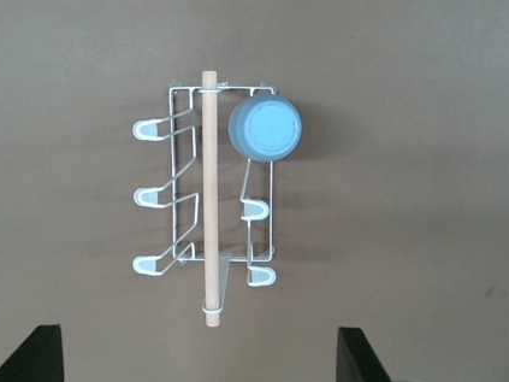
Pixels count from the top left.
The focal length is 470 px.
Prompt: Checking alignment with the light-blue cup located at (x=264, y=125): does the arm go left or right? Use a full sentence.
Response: To line up with the light-blue cup located at (x=264, y=125), the gripper must shift right.

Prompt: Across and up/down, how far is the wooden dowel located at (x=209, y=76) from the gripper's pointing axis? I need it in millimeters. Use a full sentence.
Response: To line the gripper up with the wooden dowel located at (x=209, y=76) in its own frame, it should move 7 millimeters left and 131 millimeters up.

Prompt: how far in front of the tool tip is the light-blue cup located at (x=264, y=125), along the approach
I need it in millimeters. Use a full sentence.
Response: The light-blue cup located at (x=264, y=125) lies ahead of the gripper tips, along the gripper axis, by 283 millimeters.

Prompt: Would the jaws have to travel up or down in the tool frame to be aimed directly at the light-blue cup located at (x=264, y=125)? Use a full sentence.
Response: For pointing at the light-blue cup located at (x=264, y=125), the required vertical shift in the gripper's frame is up.

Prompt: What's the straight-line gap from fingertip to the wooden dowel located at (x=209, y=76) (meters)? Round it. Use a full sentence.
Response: The wooden dowel located at (x=209, y=76) lies roughly 0.30 meters from the fingertips.

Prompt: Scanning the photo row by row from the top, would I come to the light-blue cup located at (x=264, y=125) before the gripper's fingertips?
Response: Yes.

